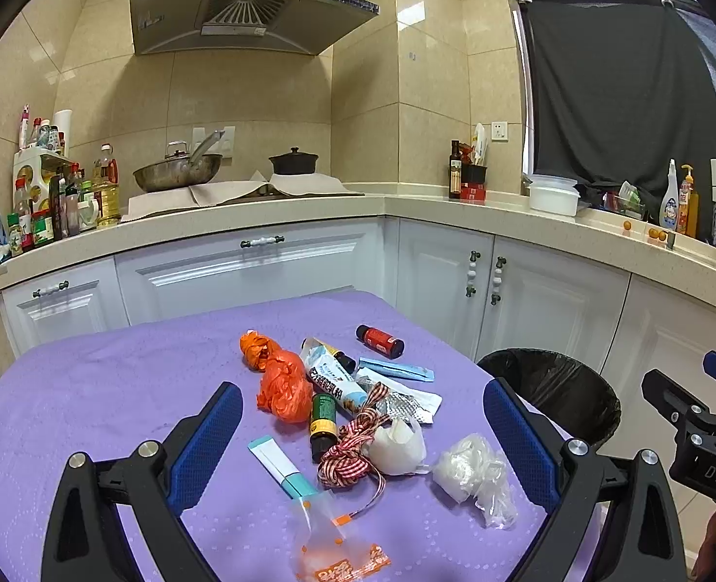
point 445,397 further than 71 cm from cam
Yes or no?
No.
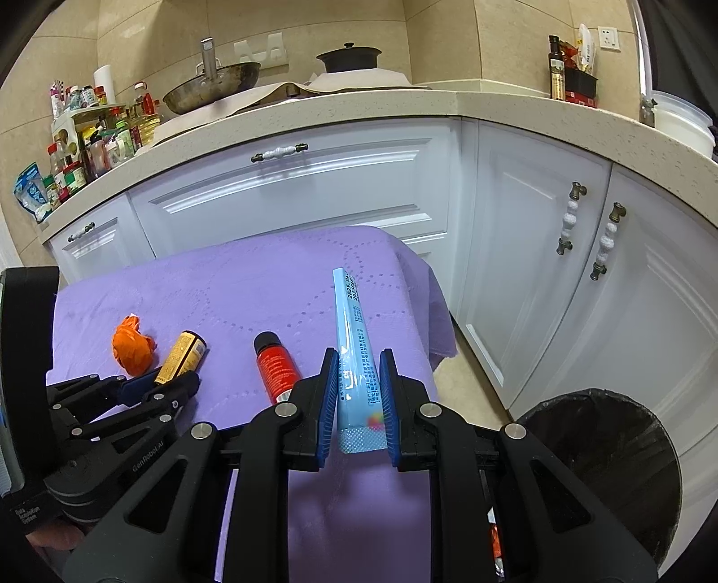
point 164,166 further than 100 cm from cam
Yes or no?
No.
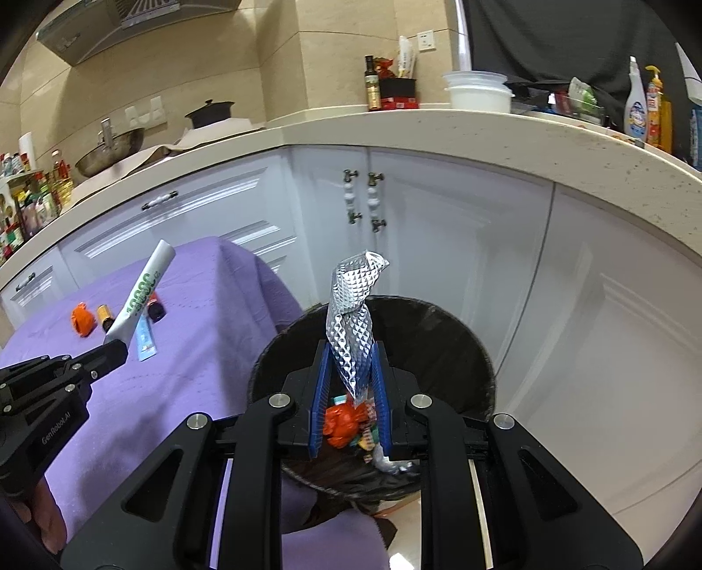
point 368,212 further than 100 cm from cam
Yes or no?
No.
